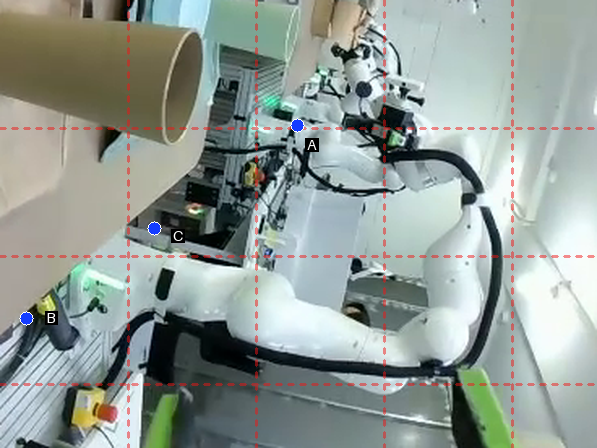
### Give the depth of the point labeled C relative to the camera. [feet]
11.9

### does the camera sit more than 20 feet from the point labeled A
Nope

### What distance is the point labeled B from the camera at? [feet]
2.9

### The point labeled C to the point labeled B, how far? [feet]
9.1

